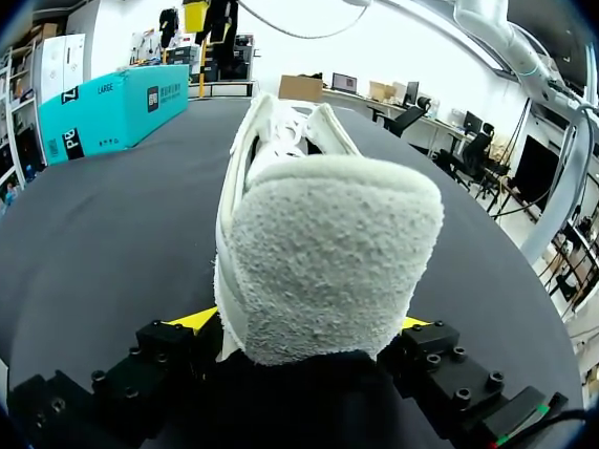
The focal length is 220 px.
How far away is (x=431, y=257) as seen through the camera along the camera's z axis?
7.73 inches

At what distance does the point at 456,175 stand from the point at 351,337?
3.555 meters

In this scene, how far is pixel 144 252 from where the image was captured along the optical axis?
0.488 feet

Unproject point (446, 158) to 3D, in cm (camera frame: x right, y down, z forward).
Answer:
(209.5, -94.5, 256.3)

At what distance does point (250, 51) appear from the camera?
197.6 centimetres

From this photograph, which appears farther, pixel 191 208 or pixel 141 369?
pixel 191 208

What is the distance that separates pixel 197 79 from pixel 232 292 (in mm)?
2918

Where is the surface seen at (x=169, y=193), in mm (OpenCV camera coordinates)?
(-144, -35, 215)

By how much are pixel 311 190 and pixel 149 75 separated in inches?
19.67

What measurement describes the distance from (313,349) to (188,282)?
0.110 meters

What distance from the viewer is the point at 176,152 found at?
30.1cm

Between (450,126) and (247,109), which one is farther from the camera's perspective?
(450,126)

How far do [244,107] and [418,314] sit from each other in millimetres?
711

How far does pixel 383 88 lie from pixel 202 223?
320.1 centimetres

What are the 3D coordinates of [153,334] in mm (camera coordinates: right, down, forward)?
(-53, 40, 60)

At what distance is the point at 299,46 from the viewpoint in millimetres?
2263

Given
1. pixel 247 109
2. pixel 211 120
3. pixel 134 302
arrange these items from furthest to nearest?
pixel 247 109 → pixel 211 120 → pixel 134 302

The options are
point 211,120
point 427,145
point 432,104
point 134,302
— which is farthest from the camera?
point 427,145

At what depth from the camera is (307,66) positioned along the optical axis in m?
2.461

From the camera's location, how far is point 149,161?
27.2 cm

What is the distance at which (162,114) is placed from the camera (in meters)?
0.414

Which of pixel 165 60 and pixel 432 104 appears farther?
pixel 432 104

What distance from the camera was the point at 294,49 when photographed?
2.284 meters
